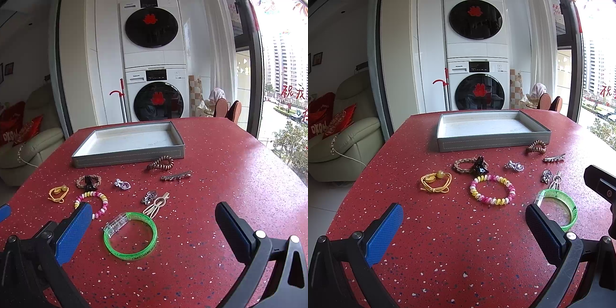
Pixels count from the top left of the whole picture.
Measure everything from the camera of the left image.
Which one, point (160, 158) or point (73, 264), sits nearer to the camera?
point (73, 264)

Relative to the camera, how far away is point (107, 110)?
145.1cm

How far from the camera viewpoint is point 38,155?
0.881 meters

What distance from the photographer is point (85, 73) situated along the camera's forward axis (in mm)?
981

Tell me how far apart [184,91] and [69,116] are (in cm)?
113.8

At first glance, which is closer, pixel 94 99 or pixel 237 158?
pixel 237 158

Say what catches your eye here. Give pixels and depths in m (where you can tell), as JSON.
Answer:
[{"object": "brown spiral tie", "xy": [160, 163]}, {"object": "green bangle", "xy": [130, 234]}, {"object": "red speckled table", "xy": [239, 180], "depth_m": 0.264}]

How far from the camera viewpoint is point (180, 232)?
184 millimetres

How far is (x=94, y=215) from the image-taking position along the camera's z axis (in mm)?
210

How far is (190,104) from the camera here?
147.4 cm

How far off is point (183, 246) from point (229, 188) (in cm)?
14.7

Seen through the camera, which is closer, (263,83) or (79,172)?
(79,172)

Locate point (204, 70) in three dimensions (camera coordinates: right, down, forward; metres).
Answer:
(0.546, -0.928, 1.348)

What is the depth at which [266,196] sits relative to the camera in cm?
21.2

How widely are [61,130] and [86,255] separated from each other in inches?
54.25

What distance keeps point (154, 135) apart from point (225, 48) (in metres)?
1.152

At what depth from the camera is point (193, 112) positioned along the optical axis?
1.509 metres

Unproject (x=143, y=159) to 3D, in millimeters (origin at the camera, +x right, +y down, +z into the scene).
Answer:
(-26, 14, 355)
